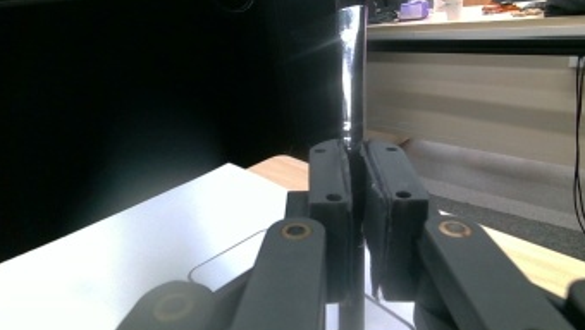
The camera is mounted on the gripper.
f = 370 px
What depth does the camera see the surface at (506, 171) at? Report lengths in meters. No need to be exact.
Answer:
Its depth is about 1.66 meters.
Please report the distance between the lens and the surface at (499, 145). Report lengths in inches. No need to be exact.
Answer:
Close to 52 inches.
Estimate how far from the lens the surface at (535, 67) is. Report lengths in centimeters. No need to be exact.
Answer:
It's roughly 113 centimeters from the lens.
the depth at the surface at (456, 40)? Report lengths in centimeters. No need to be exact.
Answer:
The camera is 93 centimeters from the surface at (456, 40).
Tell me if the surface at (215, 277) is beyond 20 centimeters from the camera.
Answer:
yes
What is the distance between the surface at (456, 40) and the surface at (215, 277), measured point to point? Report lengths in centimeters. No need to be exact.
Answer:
Roughly 87 centimeters.
